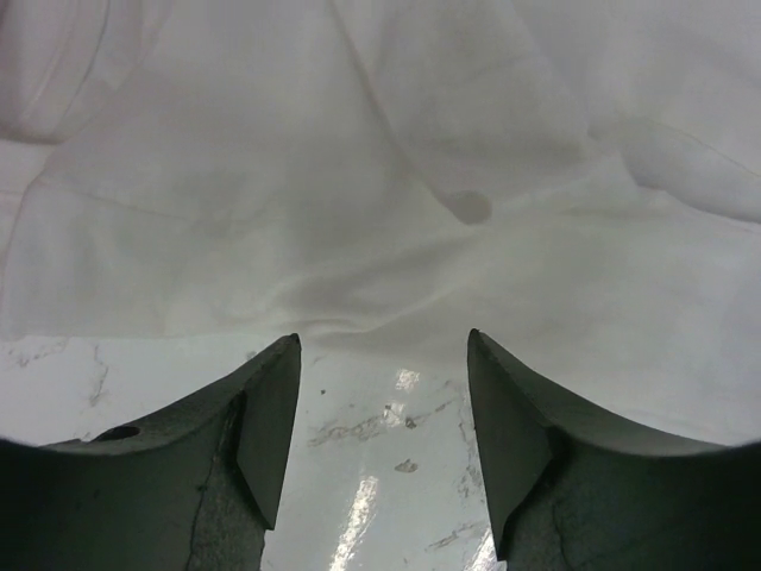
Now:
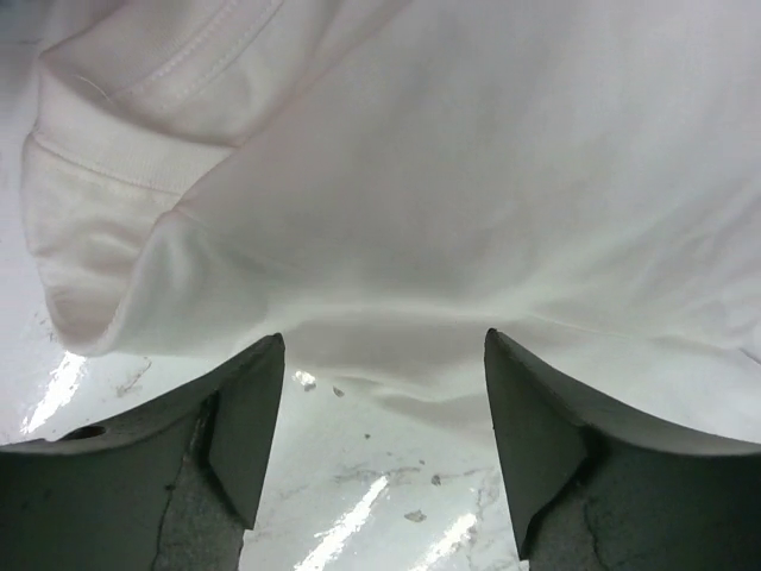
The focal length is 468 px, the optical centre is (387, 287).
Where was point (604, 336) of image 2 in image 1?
[512, 230]
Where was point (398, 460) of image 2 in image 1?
[364, 411]
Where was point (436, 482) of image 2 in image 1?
[411, 425]
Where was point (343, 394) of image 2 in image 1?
hidden
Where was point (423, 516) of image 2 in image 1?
[414, 465]
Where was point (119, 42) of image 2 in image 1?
out of view
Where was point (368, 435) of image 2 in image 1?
[323, 390]
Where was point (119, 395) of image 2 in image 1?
[93, 404]
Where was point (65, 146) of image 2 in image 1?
out of view
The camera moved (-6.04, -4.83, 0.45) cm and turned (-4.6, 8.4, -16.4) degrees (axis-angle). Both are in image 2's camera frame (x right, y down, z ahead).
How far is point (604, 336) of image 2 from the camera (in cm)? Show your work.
In image 1: (512, 230)
Lens distortion: small
Without the rotation = (512, 230) rotated by (4.6, -8.4, 16.4) degrees = (458, 222)
Parallax in x = 458 − 604 = -146 px
Pixels from centre = 458 − 387 = 71 px
Depth = (focal length × move right − pixels from centre × move ahead) / parallax = (468 × (-6.04) − 71 × 0.45) / (-146) = (-2826.72 − 31.95) / (-146) = -2858.67 / (-146) = 19.6 cm
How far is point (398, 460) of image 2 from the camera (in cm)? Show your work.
In image 1: (364, 411)
Lens distortion: small
Without the rotation = (364, 411) rotated by (4.6, -8.4, 16.4) degrees = (267, 353)
Parallax in x = 267 − 398 = -131 px
Pixels from centre = 267 − 387 = -120 px
Depth = (focal length × move right − pixels from centre × move ahead) / parallax = (468 × (-6.04) − (-120) × 0.45) / (-131) = (-2826.72 − (-54)) / (-131) = -2772.72 / (-131) = 21.2 cm
